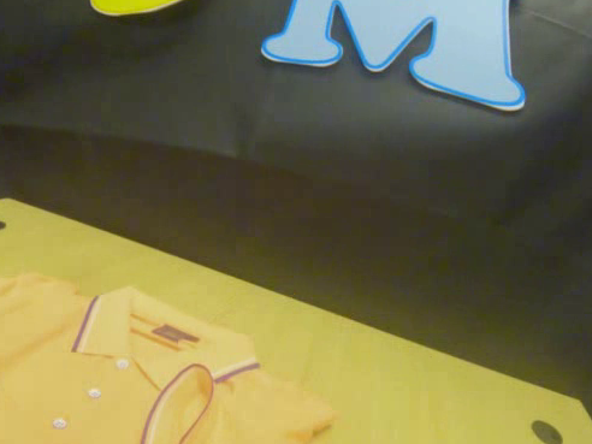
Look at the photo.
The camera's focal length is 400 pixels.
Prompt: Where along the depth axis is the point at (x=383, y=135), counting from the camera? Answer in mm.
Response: 485

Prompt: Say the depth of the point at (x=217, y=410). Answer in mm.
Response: 242

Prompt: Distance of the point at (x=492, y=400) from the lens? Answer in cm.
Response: 37.1

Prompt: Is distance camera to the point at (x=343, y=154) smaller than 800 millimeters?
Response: Yep

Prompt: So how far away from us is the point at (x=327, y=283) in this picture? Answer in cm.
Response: 51.8

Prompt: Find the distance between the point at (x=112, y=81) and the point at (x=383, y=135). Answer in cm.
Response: 44.4

